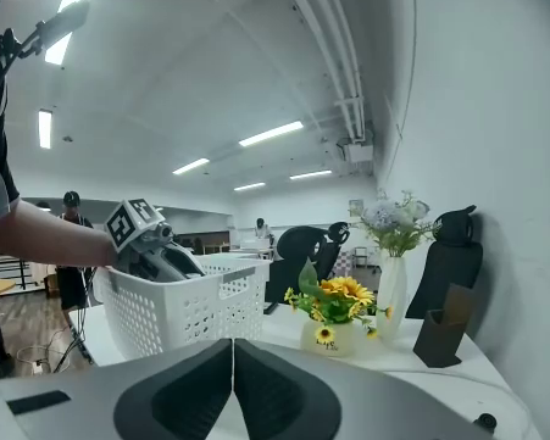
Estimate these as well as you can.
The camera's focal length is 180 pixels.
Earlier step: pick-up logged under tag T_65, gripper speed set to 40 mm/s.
> Is it more than 1 metre from the camera to pixel (89, 174)?
yes
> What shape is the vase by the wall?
It is tall and slender.
> Does the basket seen at (188, 301) lie farther from the camera than pixel (305, 134)?
no
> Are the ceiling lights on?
Yes, they're on.
> I'd like the distance from the camera to pixel (133, 115).
2.76 metres
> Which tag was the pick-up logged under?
T_65
> I'm wondering how far pixel (165, 180) is from the basket seen at (188, 301).
5.64 metres
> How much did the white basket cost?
The photo can't tell me what the basket cost.
